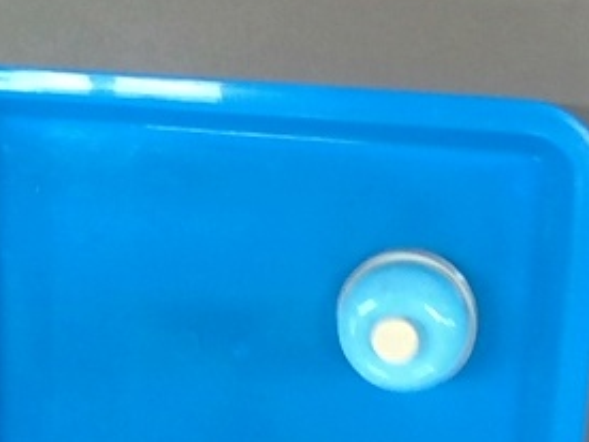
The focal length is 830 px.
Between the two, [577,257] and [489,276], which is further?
[489,276]

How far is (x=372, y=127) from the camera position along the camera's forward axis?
1.189ft

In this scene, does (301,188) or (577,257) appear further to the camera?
(301,188)

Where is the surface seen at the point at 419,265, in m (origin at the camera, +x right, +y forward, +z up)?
(0.056, 0.364, -0.020)

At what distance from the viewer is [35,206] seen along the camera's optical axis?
43.7 cm

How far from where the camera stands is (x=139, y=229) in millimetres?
422

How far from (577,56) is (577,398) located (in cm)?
14.9

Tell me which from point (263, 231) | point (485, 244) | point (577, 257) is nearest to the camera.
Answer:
point (577, 257)

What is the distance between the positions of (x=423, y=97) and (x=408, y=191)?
53 mm

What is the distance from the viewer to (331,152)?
0.39 meters

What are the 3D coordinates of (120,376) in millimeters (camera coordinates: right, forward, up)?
(-88, 438, -81)

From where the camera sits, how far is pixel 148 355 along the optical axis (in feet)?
1.42

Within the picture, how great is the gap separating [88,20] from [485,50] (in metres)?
0.19

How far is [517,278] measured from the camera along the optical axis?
0.37 m

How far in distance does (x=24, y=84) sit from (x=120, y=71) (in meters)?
0.04

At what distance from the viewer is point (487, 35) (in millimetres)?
362

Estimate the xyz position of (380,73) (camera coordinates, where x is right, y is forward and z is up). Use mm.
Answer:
(40, 378, 67)

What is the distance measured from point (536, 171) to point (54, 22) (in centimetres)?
24.5

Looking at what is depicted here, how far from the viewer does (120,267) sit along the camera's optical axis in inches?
16.86

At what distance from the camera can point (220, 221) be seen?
0.41m

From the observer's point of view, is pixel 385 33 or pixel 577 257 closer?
pixel 577 257

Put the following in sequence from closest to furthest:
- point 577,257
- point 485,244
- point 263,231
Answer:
1. point 577,257
2. point 485,244
3. point 263,231

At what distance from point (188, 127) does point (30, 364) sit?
0.16 metres
